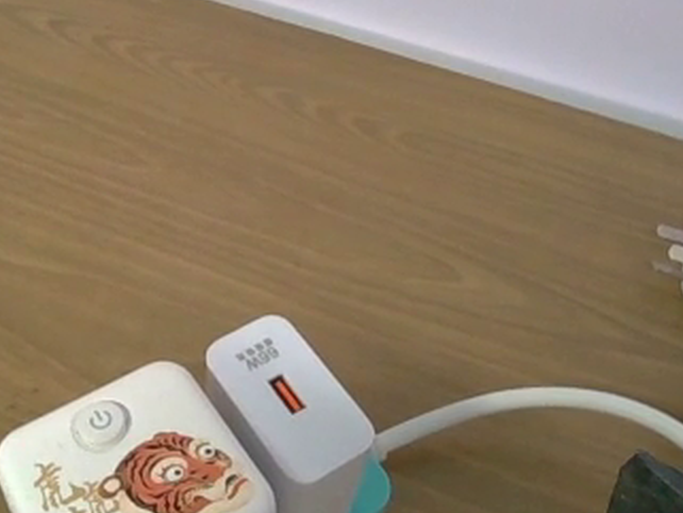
Looking through the camera, the white USB charger plug at (290, 411) is about 23 centimetres away.
Between the white USB charger plug at (290, 411) and point (671, 303), the distance is 22 centimetres.
Looking through the camera, point (637, 169) is about 43 centimetres away.
The depth gap between point (656, 494) and the farther point (198, 294) is 25 centimetres.
From the lens, point (671, 303) is about 38 centimetres away.
In camera coordinates, point (250, 141) has a depth of 41 centimetres.
Seen from the camera, point (279, 122) lies at a depth of 42 centimetres.
